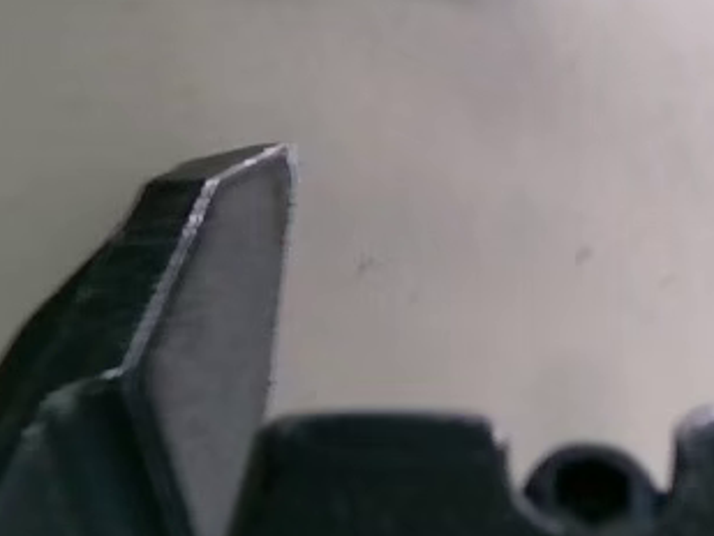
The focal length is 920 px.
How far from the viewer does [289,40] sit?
12.2 cm

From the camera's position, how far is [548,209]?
0.160m

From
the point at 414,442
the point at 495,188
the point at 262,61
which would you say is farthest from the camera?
the point at 495,188

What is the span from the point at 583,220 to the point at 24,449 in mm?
125

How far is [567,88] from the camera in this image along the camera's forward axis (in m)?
0.171

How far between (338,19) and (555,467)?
86 millimetres

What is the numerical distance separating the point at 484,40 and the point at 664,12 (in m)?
0.073

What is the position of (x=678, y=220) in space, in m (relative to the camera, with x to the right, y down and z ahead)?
(0.069, -0.010, 0.190)

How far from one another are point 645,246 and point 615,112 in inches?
1.11

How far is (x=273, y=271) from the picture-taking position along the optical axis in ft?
0.303

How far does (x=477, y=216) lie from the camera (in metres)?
0.146

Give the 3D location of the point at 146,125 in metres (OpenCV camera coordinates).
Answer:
(-0.023, -0.016, 0.105)

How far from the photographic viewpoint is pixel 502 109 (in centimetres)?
15.5

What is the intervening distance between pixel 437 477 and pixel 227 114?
0.222 ft

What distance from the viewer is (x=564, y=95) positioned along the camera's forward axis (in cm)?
17.0

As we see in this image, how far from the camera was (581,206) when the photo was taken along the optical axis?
6.59 inches

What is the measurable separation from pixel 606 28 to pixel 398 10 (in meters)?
0.065

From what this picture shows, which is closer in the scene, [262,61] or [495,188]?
[262,61]

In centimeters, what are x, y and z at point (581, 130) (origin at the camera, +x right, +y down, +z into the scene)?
(4.3, -2.7, 17.2)

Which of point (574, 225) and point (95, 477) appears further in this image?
point (574, 225)

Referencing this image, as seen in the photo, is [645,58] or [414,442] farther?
[645,58]

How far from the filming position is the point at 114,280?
0.072 meters

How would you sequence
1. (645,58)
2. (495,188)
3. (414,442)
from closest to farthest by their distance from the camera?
(414,442)
(495,188)
(645,58)
